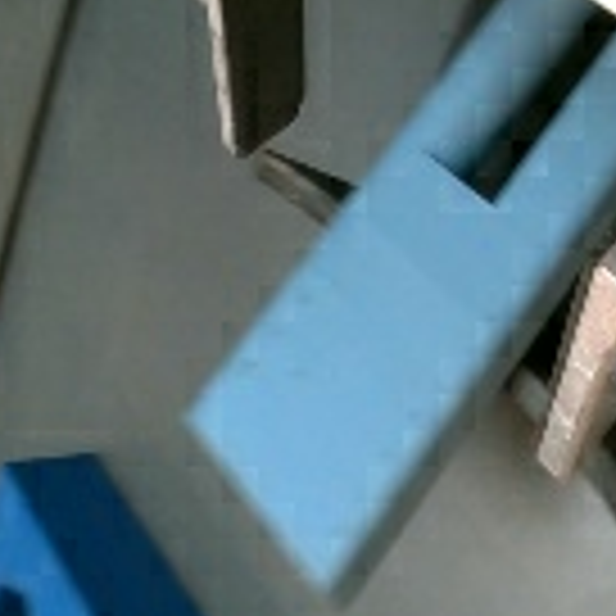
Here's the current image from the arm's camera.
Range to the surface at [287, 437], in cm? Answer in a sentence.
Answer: The surface at [287, 437] has a depth from the camera of 15.7 cm.
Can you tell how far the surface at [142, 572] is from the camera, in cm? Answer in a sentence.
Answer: The camera sees the surface at [142, 572] at a depth of 31.1 cm.
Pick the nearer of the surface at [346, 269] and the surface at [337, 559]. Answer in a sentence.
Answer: Of the two, the surface at [346, 269] and the surface at [337, 559], the one nearest the camera is the surface at [337, 559].
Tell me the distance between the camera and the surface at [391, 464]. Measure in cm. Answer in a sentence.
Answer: The camera sees the surface at [391, 464] at a depth of 14.8 cm.
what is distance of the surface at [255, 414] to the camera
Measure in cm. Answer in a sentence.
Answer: By my estimate, the surface at [255, 414] is 16.2 cm from the camera.
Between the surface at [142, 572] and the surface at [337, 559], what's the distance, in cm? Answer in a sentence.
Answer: Going straight from the surface at [142, 572] to the surface at [337, 559] covers 19.2 cm.
